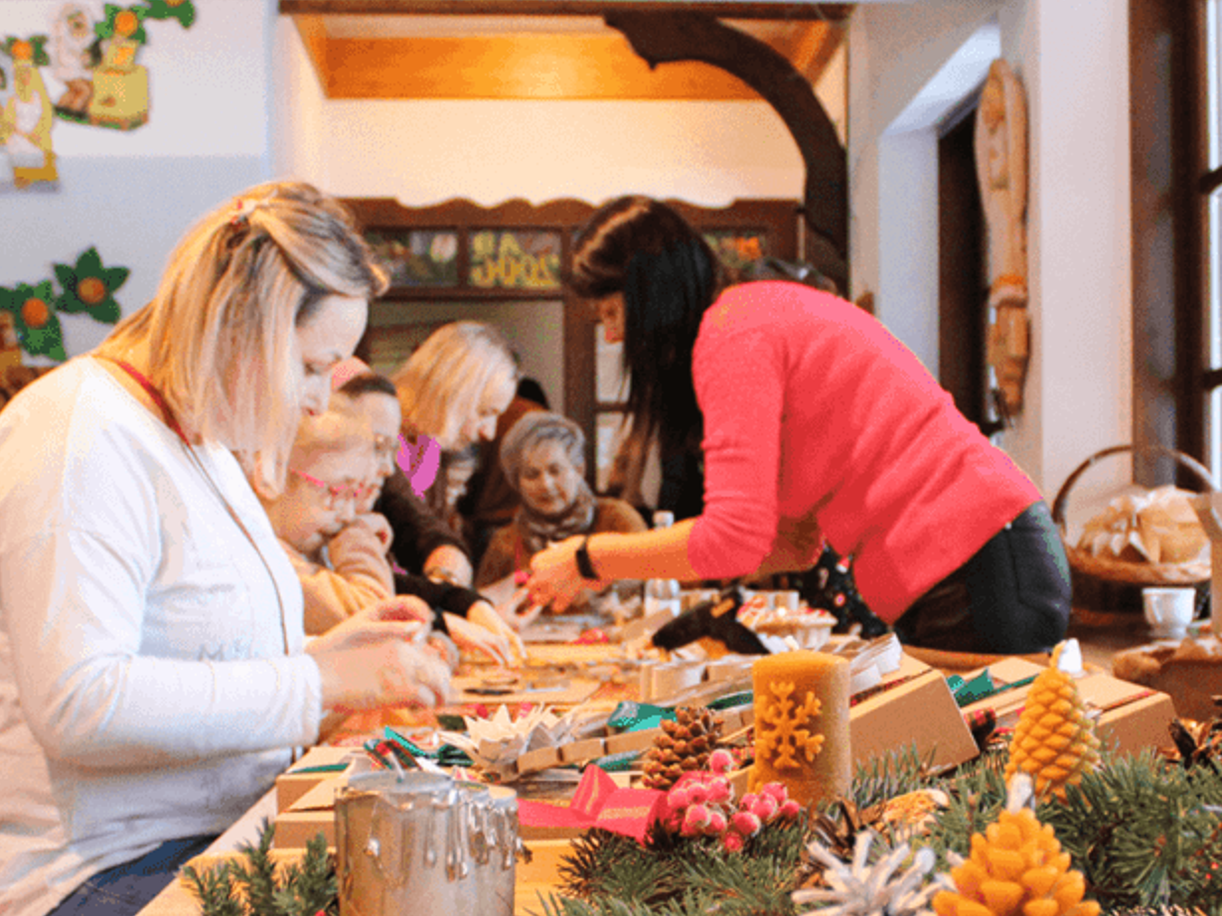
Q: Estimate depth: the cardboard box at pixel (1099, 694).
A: About 166 cm
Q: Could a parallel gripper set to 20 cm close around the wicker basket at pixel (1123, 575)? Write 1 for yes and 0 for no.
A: 0
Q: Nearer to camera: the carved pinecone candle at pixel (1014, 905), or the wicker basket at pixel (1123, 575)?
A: The carved pinecone candle
